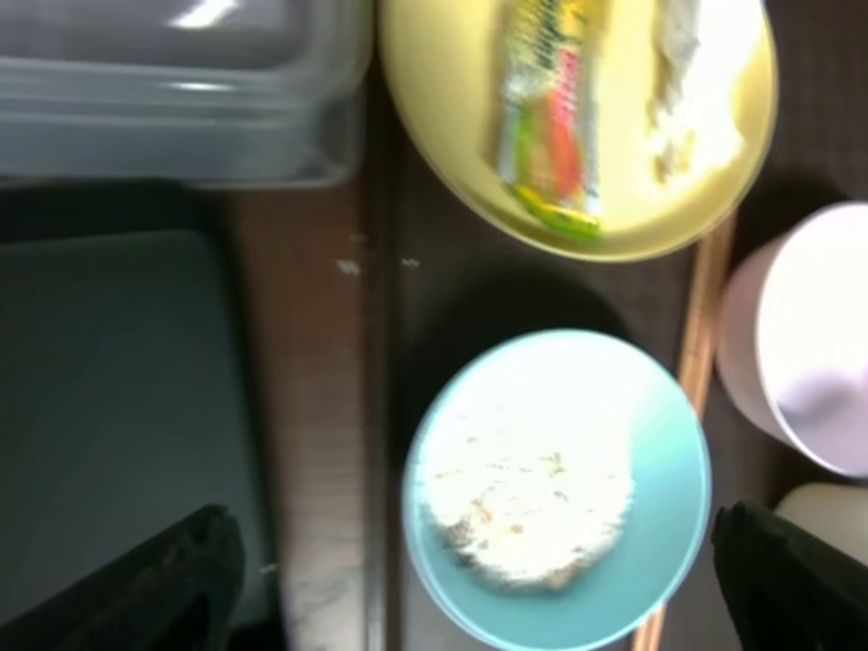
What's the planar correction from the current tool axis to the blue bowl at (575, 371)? Right 42 mm, down 51 mm.
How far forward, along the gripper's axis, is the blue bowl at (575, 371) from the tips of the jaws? Approximately 139 mm.
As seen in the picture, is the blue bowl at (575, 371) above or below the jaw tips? Above.
